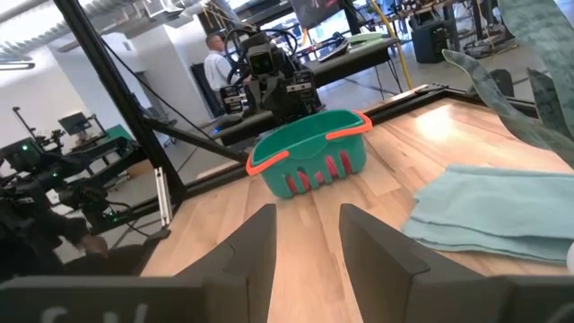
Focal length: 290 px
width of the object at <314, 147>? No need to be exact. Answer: Best guess: 208 millimeters.
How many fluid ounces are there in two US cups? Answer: 16 fluid ounces.
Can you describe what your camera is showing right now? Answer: My gripper is over a wooden tabletop holding a green basket with orange handles and a light blue-green cloth, with a workshop-like room full of equipment behind it.
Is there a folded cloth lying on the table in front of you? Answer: Yes, a folded cloth is lying on the right side of the table.
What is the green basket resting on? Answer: The wooden tabletop.
